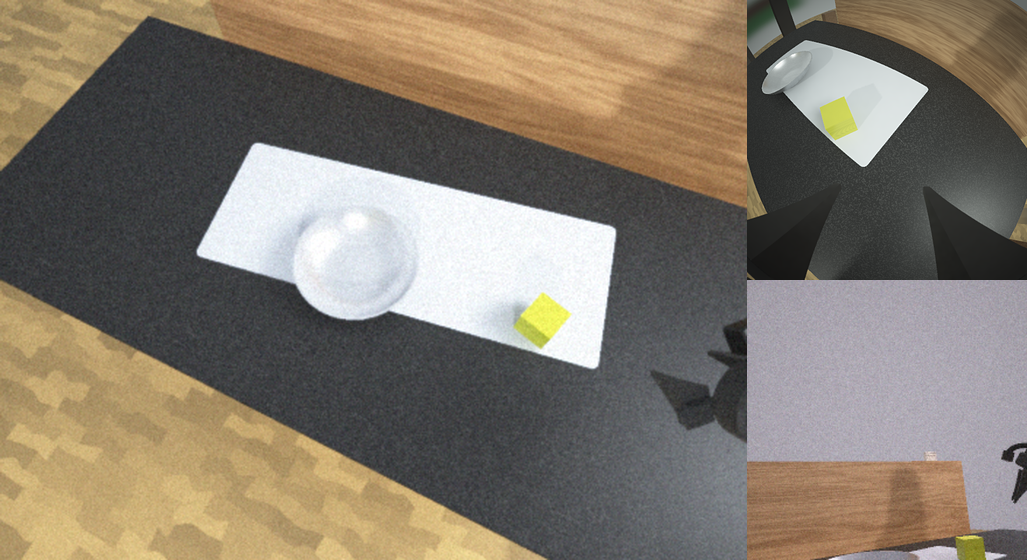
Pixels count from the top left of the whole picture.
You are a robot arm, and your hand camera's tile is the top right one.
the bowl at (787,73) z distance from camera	0.295 meters
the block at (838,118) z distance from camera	0.186 meters
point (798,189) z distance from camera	0.188 meters
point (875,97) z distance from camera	0.257 meters
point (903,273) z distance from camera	0.139 meters
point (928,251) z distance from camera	0.156 meters
